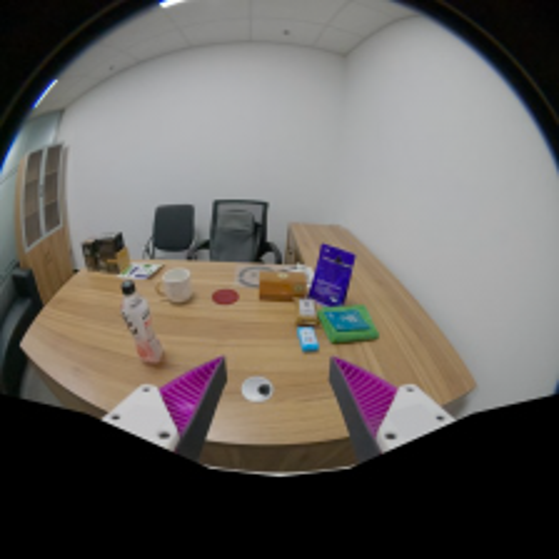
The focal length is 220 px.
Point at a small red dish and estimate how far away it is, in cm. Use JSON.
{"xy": [225, 293], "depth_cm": 73.1}
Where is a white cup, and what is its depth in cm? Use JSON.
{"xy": [175, 288], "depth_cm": 60.7}
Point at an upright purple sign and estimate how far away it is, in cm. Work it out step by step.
Location: (333, 275)
Opposite edges: (316, 272), (348, 281)
Apparent span = sqrt((348 - 316)^2 + (281 - 272)^2) = 33 px
Real span ≈ 10.6 cm
Distance = focal length * real span / apparent span = 220 * 10.6 / 33 = 70.7 cm
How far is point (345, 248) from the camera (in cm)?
125.6
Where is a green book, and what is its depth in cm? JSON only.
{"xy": [355, 335], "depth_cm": 56.3}
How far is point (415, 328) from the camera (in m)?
0.63
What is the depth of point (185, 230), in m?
1.64
